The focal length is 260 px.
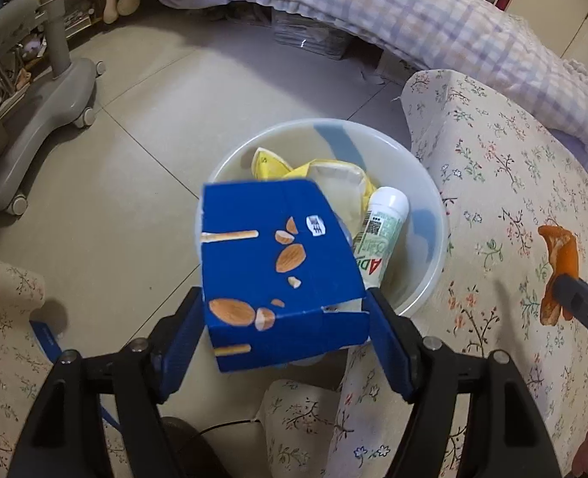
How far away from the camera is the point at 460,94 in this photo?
0.877ft

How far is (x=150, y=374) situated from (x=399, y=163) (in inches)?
8.62

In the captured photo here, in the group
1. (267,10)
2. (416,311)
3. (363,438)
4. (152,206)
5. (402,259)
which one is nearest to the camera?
(363,438)

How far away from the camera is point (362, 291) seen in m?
0.111

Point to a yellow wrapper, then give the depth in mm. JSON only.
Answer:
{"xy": [338, 175], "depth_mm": 200}

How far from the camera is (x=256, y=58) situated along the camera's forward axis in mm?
691

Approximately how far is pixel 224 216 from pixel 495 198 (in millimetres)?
248

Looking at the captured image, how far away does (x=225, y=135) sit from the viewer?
56.3 cm

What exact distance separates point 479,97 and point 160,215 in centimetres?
60.5

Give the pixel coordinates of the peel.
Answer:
[560, 256]

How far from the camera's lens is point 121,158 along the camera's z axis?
0.505 m

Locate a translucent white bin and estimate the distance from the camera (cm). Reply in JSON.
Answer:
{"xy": [432, 196], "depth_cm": 18.0}

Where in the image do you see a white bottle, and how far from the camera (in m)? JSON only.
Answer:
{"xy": [380, 230], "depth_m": 0.198}

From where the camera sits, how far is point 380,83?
726 millimetres

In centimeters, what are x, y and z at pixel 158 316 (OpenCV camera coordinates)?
(-24.0, 14.1, 41.1)

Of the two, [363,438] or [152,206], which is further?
[152,206]

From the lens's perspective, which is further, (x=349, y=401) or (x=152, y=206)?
(x=152, y=206)

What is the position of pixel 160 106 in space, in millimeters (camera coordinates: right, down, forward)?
(-356, -353, 574)

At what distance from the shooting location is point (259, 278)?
109 millimetres

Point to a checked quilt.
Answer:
(423, 13)

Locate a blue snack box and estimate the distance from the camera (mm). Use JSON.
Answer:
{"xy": [274, 268], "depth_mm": 113}

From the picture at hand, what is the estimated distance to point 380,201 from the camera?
206 millimetres

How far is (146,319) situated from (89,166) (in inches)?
16.14
